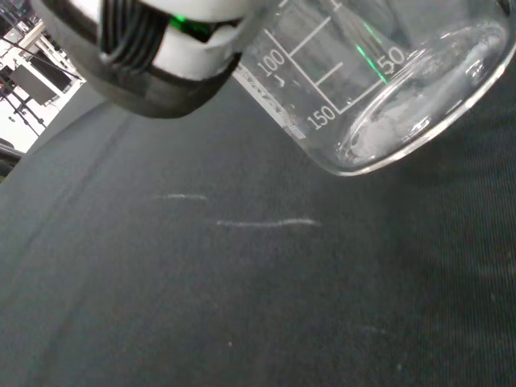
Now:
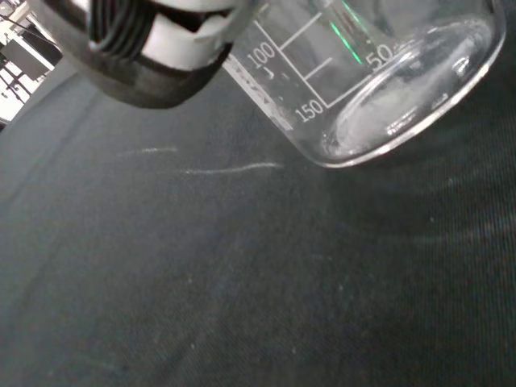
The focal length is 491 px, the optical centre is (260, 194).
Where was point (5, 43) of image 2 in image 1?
[13, 68]
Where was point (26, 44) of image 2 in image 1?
[34, 70]
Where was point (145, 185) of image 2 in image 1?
[174, 233]
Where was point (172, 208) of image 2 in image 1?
[206, 261]
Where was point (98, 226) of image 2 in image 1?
[127, 275]
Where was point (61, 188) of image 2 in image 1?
[84, 230]
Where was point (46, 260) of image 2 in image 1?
[72, 308]
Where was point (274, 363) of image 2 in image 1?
out of view
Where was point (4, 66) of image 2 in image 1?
[12, 91]
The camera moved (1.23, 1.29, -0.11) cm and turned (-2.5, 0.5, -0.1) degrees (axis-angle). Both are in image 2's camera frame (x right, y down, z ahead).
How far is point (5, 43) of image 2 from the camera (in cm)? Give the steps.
Same point in image 1: (13, 68)
Lens distortion: small
With the camera's turn undone = (13, 68) rotated by (2.5, -0.5, 0.1) degrees = (5, 44)
Disparity in y = 44 − 43 = 1 px, too small to triangulate
Depth by eye ≈ 479.1 cm
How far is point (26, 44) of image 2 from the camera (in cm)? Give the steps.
Same point in image 1: (34, 70)
Lens distortion: small
With the camera's turn undone = (34, 70) rotated by (2.5, -0.5, 0.1) degrees = (26, 46)
Disparity in y = 46 − 44 = 2 px, too small to triangulate
Depth by eye ≈ 485.1 cm
